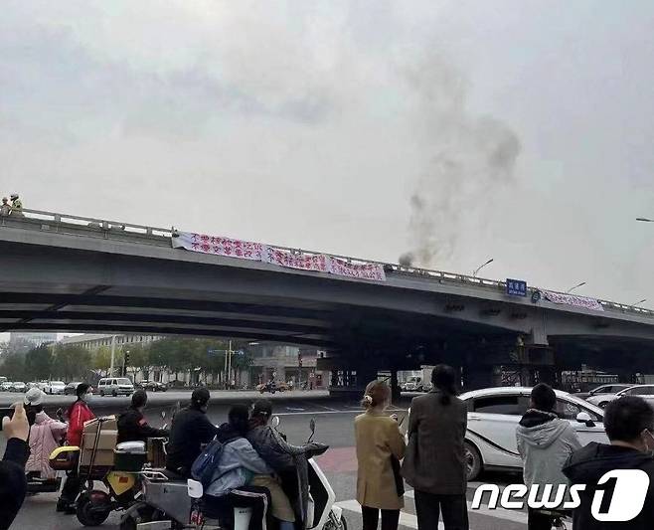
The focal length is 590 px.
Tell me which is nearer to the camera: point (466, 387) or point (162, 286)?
point (162, 286)

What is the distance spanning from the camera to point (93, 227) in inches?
952

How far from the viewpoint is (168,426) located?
834 centimetres

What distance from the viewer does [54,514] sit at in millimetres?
7891

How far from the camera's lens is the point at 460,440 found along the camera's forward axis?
4520 mm

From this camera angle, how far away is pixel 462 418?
4.55m

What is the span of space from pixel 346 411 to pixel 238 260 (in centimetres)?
993

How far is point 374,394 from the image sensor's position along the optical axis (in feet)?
16.2

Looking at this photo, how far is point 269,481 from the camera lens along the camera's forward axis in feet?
16.6

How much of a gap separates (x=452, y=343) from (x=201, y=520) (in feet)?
145

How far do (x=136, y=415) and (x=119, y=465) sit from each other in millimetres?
667

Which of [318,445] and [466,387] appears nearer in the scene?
[318,445]

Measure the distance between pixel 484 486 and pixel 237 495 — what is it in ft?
6.78

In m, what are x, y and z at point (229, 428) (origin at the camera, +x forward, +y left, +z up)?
(5.26, 0.87, -1.46)

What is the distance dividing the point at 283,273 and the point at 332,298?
3.79 meters

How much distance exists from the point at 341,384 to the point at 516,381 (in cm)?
1879

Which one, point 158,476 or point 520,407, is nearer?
point 158,476

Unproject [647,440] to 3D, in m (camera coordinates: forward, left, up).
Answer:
(2.65, -1.44, -0.79)

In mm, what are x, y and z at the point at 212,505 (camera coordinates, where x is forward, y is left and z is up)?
(5082, 990, -2074)

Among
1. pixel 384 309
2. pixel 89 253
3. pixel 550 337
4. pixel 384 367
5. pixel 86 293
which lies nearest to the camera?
pixel 89 253

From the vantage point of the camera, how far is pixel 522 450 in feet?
16.8

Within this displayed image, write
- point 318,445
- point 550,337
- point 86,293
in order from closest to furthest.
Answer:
1. point 318,445
2. point 86,293
3. point 550,337

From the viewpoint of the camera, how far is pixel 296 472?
504 centimetres
